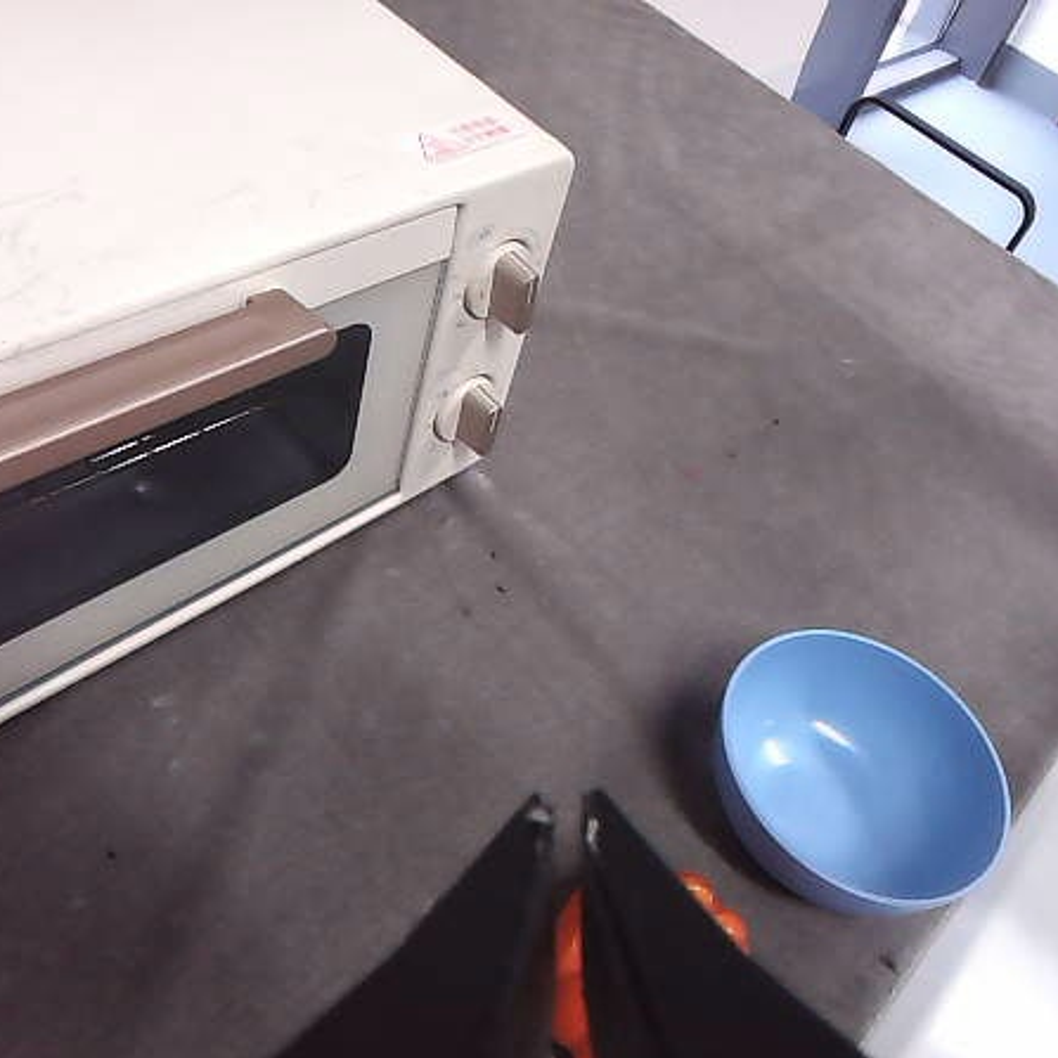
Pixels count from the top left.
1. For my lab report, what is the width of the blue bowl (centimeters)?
around 13.5 cm
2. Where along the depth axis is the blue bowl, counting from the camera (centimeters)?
around 52.4 cm
